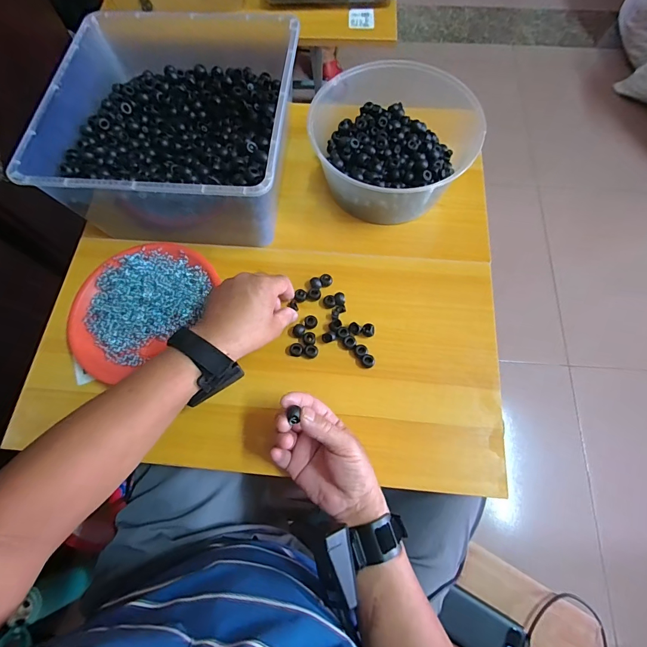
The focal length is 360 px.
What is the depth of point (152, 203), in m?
0.44
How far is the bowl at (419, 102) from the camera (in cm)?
51.8
